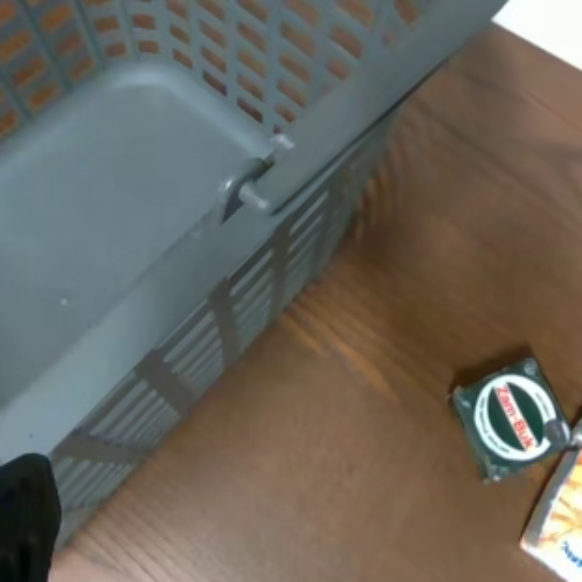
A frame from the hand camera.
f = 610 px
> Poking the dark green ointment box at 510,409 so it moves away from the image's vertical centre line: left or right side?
Left.
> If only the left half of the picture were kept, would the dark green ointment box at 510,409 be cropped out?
Yes.
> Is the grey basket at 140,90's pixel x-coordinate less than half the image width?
Yes.
